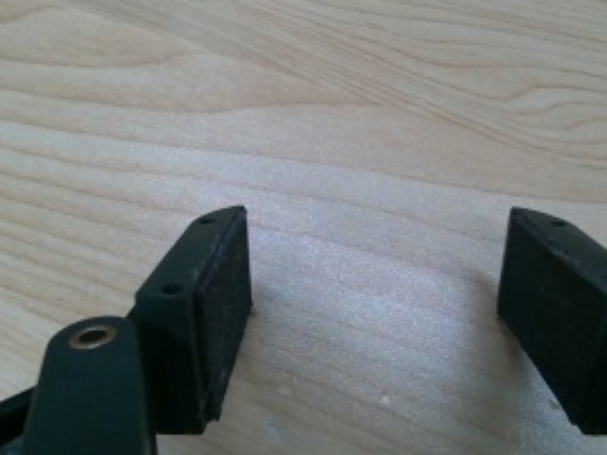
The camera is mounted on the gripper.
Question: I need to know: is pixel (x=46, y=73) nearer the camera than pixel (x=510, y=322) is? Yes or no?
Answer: no

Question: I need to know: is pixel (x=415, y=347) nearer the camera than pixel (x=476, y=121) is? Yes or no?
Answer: yes

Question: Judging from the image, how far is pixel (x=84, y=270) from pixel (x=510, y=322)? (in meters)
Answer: 0.095

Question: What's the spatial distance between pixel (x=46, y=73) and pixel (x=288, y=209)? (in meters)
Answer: 0.086

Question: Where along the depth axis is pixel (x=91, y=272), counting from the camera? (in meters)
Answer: 0.115

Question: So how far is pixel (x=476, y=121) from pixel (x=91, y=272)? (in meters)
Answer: 0.104

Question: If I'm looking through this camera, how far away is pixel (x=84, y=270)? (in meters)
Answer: 0.115

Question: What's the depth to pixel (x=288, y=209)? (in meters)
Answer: 0.120

